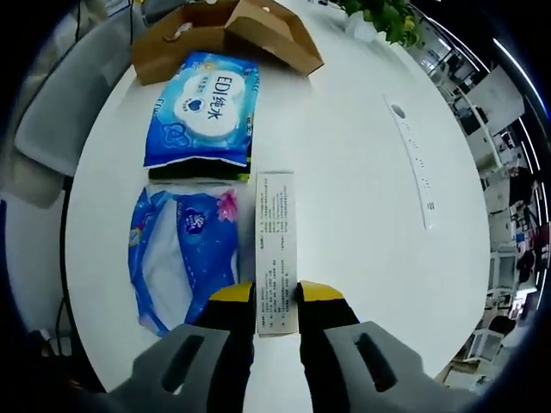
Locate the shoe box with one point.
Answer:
(225,34)

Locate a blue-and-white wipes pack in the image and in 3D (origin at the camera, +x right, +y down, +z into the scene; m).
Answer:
[204,110], at (-0.074, -0.095, 0.158)

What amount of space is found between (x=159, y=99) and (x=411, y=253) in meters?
0.385

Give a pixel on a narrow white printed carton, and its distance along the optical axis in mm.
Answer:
(276, 249), 119 mm

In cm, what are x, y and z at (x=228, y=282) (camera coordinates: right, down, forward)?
(-3.5, 5.8, 12.1)

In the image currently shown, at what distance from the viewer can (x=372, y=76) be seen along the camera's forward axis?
0.317m

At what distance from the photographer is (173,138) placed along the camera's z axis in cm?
14.1

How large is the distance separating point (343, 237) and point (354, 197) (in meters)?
0.052

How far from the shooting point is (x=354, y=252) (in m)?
0.192

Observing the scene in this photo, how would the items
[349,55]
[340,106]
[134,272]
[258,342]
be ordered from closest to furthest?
[134,272]
[258,342]
[340,106]
[349,55]

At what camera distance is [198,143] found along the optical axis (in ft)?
0.488

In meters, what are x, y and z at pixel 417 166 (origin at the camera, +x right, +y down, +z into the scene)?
(0.262, -0.068, 0.257)

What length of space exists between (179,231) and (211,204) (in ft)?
0.107

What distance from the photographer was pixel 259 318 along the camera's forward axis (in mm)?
95

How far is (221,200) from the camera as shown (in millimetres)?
139

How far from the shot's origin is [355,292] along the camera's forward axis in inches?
7.07

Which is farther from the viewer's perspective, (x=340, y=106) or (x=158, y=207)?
(x=340, y=106)

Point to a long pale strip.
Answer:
(413, 163)

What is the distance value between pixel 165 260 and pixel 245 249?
0.268 feet

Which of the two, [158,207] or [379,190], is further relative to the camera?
[379,190]

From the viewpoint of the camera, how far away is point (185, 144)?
0.144 meters

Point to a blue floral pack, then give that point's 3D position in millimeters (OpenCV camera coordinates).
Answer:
(182, 258), at (-63, 38, 107)
